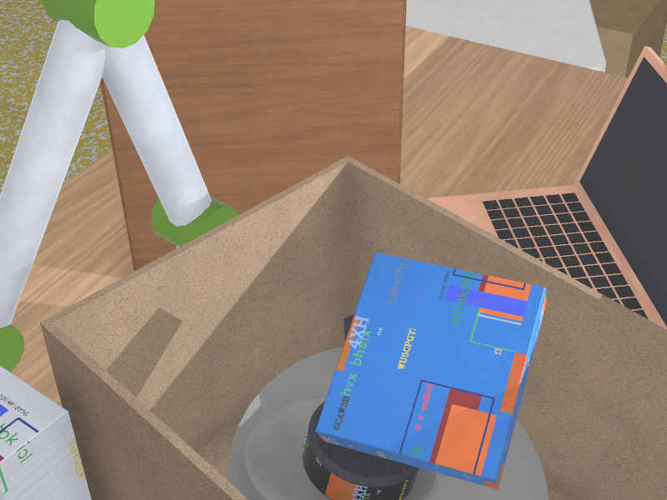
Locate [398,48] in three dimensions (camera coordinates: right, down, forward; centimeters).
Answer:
(6.0, -18.7, 90.9)

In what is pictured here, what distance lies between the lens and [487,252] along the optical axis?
75.3 cm

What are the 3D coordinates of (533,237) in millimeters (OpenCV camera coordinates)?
(222, -13, 1086)

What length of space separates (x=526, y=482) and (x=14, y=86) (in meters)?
2.516

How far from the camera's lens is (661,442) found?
2.319ft

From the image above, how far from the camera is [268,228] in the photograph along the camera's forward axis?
0.797m

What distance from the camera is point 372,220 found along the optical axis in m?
0.844

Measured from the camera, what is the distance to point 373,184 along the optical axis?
82.1 cm

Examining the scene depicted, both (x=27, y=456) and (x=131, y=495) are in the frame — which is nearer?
(x=27, y=456)

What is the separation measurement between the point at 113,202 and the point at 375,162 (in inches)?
14.09

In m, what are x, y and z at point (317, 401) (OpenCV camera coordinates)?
(-0.013, 0.118, 0.762)

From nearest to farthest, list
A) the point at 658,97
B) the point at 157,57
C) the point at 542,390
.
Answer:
the point at 542,390 < the point at 157,57 < the point at 658,97

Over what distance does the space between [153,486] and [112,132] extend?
406 mm

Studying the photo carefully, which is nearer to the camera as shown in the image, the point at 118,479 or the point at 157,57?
the point at 118,479

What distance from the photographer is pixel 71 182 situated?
1205 mm

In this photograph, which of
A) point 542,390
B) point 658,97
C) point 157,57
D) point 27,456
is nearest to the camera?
point 27,456

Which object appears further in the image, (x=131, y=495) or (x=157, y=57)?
(x=157, y=57)

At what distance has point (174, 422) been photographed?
824 mm

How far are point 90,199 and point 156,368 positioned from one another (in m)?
0.455

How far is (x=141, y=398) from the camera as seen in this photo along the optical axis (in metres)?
0.780

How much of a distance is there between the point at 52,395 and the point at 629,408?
20.70 inches

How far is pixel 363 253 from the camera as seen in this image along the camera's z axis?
2.877 feet

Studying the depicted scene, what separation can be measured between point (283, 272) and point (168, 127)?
157 mm
